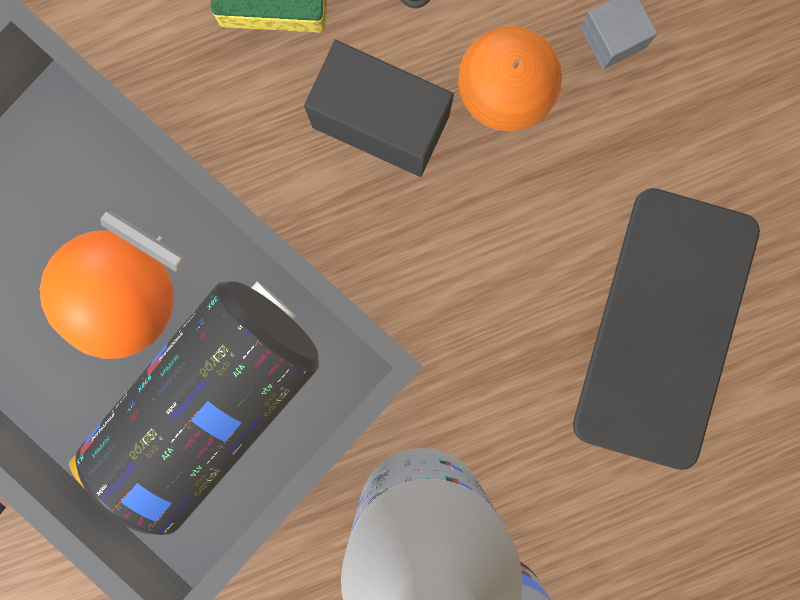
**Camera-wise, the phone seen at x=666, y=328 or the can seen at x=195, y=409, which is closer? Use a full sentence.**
Between the phone seen at x=666, y=328 and the can seen at x=195, y=409, the one more in the foreground is the can.

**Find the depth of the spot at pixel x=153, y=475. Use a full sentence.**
Along the camera's viewing axis, the spot at pixel x=153, y=475 is 50 centimeters out.

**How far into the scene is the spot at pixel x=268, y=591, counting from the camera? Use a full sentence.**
Judging by eye, the spot at pixel x=268, y=591 is 62 centimeters from the camera.

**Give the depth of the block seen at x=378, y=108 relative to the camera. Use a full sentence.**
The image puts the block seen at x=378, y=108 at a depth of 57 centimeters.

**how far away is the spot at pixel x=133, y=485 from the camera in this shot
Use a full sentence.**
The image puts the spot at pixel x=133, y=485 at a depth of 50 centimeters.

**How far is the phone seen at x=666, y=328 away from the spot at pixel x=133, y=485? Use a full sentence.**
The distance from the phone seen at x=666, y=328 to the spot at pixel x=133, y=485 is 32 centimeters.

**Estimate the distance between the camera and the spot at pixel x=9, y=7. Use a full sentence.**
Judging by eye, the spot at pixel x=9, y=7 is 56 centimeters from the camera.

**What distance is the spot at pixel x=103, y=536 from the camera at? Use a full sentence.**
The spot at pixel x=103, y=536 has a depth from the camera of 58 centimeters.

